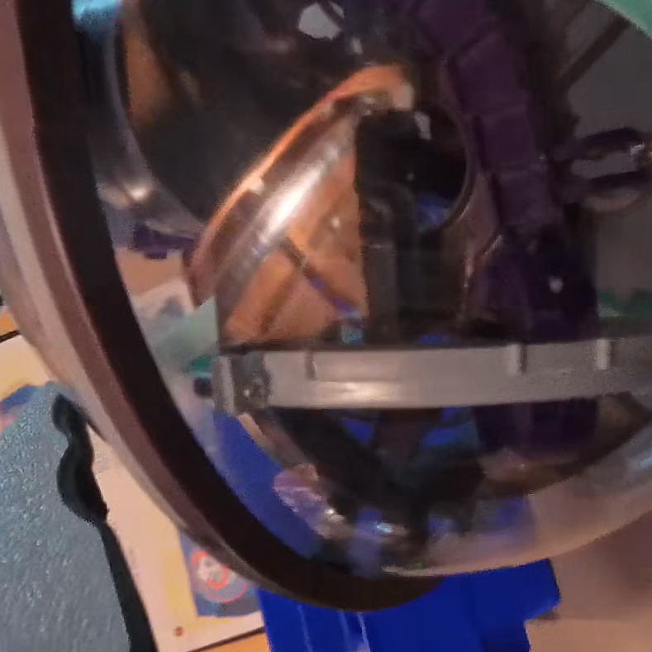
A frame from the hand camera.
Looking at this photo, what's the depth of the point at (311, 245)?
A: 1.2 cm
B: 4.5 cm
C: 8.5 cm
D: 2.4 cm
C
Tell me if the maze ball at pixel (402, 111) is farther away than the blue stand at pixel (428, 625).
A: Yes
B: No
B
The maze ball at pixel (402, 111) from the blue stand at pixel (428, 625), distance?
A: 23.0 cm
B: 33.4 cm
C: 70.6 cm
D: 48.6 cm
A
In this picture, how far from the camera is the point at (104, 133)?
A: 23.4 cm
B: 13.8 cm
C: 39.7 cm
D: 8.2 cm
D
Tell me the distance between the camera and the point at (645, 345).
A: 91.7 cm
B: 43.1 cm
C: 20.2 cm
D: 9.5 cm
D
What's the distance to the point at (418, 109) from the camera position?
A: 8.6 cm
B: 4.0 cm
A
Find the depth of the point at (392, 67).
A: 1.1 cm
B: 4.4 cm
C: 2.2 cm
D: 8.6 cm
D
